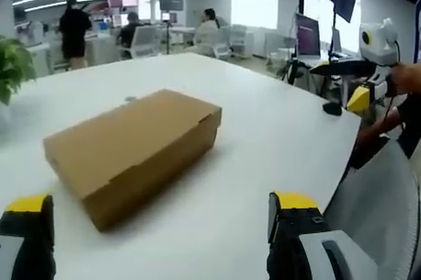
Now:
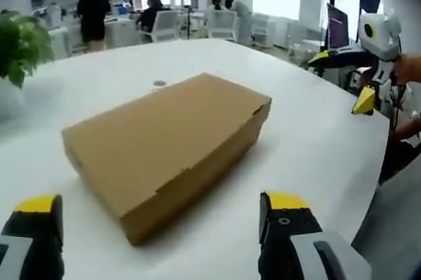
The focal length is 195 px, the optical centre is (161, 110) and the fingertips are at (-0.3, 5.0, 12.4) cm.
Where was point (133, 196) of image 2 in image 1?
[94, 185]
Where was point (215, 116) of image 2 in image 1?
[166, 124]
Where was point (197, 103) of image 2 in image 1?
[153, 114]
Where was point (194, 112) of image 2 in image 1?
[149, 122]
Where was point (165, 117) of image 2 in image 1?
[125, 127]
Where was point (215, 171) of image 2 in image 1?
[168, 169]
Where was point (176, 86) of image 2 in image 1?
[139, 101]
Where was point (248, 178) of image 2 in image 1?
[203, 177]
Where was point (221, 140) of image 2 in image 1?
[166, 143]
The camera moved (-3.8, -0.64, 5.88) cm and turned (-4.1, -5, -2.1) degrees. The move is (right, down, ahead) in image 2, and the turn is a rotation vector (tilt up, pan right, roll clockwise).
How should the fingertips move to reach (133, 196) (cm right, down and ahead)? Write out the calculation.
Same point in image 1: (94, 185)
Lens distortion: significant, but it mostly cancels in the depth
With the camera's turn undone = (94, 185) rotated by (4.1, 5, 2.1) degrees = (112, 166)
Disparity in y = 166 − 196 = -30 px
Pixels from centre = 166 − 110 = 56 px
Depth = (focal length × move down − pixels from centre × move ahead) / disparity = (195 × (-0.64) − 56 × 5.88) / (-30) = (-124.8 − 329.28) / (-30) = -454.08 / (-30) = 15.1 cm
Right of the camera ≈ -2.3 cm
Down from the camera ≈ 7.3 cm
Offset = (right, down, depth) − fingertips = (-2.3, 7.3, 15.1) − (-0.3, 5.0, 12.4) = (-2.0, 2.3, 2.7) cm
Would closing now pinch that exact spot? no
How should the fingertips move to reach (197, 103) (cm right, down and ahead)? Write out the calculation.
Same point in image 1: (153, 114)
Lens distortion: small
With the camera's turn undone = (153, 114) rotated by (4.1, 5, 2.1) degrees = (170, 100)
Disparity in x = 170 − 197 = -27 px
Pixels from centre = 170 − 161 = 9 px
Depth = (focal length × move right − pixels from centre × move ahead) / disparity = (195 × (-3.8) − 9 × 5.88) / (-27) = (-741 − 52.92) / (-27) = -793.92 / (-27) = 29.4 cm
Right of the camera = (x − centre x) × depth / focal length = (197 − 161) × 29.4 / 195 = 5.4 cm
Down from the camera = (y − centre y) × depth / focal length = (103 − 110) × 29.4 / 195 = -1.1 cm
Offset = (right, down, depth) − fingertips = (5.4, -1.1, 29.4) − (-0.3, 5.0, 12.4) = (5.7, -6.1, 17.0) cm
Would closing now pinch that exact spot? no
